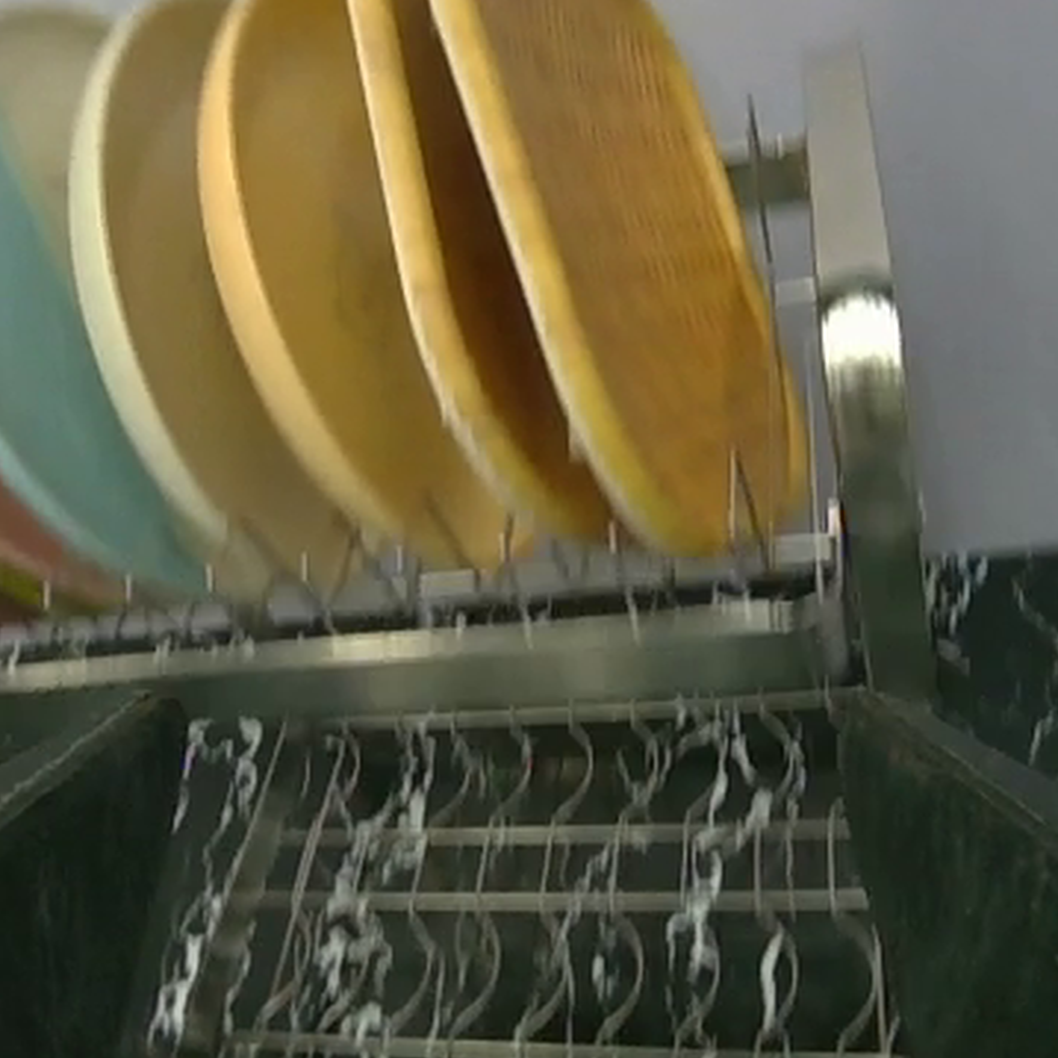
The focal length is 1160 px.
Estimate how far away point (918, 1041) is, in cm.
12.3
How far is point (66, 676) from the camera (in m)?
0.353
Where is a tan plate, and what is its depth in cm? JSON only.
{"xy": [305, 260], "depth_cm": 34.7}
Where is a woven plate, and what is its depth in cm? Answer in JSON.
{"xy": [473, 328], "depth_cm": 26.6}
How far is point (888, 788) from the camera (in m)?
0.131
